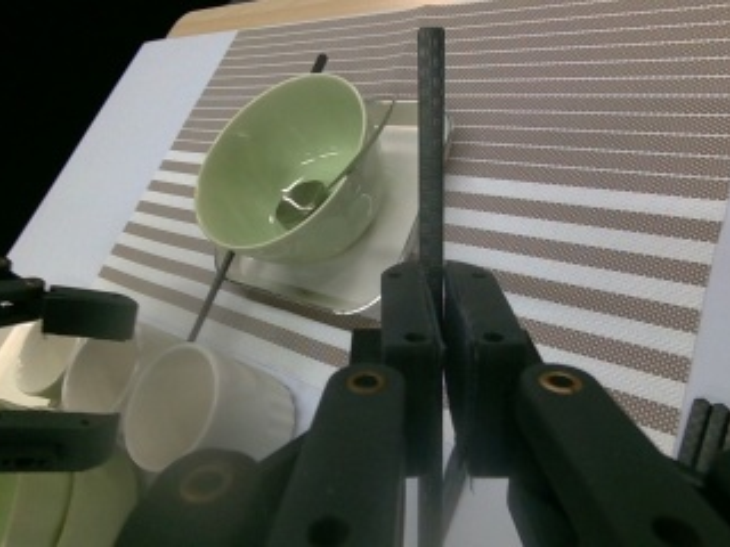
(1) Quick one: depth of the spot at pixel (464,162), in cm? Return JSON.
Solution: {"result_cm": 30.7}
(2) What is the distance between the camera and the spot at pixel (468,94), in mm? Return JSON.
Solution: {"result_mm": 329}
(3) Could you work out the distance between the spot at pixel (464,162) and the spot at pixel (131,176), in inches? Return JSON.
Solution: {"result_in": 13.7}
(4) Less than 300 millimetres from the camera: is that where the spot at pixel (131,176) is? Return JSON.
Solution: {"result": false}
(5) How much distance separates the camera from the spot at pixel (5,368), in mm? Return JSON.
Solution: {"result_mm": 449}
